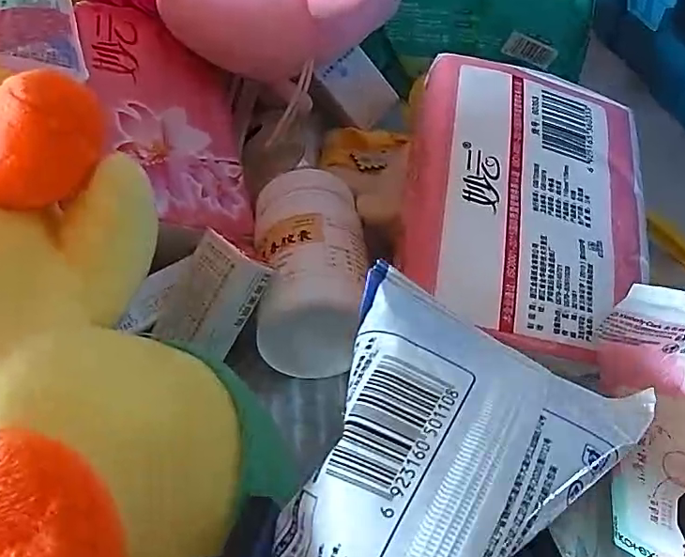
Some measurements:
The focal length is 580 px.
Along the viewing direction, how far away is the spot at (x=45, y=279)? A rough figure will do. 12 cm.
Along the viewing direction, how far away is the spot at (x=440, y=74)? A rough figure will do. 21 cm.
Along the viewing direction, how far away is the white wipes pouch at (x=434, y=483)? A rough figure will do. 10 cm.
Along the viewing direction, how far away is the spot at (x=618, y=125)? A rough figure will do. 20 cm.
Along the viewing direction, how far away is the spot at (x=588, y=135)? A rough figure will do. 20 cm.
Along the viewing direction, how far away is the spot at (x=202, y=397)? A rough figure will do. 12 cm.
